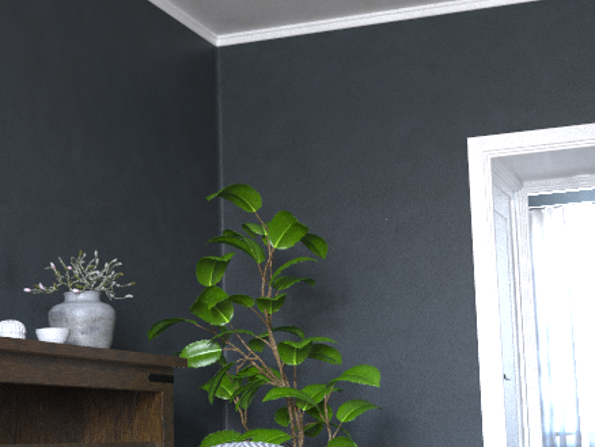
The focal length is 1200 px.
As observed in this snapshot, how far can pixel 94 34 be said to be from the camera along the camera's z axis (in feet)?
17.8

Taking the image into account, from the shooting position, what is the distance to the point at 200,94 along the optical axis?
6.35 metres

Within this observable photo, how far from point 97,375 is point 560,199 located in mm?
6980

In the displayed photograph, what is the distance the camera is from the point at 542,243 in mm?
10351

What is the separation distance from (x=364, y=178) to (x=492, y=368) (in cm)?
118

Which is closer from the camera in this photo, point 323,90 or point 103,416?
point 103,416

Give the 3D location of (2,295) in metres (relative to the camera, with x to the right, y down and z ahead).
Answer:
(-1.08, 0.27, 4.59)

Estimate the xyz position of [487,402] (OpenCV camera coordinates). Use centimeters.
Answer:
(91, 86, 569)

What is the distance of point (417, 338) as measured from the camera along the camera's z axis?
5912 millimetres

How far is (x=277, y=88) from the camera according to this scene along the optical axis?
21.1ft

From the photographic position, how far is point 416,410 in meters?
5.86

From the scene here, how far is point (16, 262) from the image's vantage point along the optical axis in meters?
4.70

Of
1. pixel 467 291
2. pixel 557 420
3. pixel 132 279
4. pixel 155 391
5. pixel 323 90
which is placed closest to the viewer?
pixel 155 391

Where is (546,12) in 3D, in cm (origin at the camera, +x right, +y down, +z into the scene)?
(124, -105, 593)

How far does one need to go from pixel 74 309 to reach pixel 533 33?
2.76m

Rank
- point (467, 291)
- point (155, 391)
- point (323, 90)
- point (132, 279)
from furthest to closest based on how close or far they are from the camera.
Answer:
point (323, 90) → point (467, 291) → point (132, 279) → point (155, 391)

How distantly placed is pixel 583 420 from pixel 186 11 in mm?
5495

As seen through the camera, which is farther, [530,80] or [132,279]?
[530,80]

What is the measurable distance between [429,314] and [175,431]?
1.34m

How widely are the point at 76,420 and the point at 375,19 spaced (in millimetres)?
2628

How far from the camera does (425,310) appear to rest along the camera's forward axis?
233 inches

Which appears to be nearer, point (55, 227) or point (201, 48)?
point (55, 227)

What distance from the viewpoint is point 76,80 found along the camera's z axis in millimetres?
5237
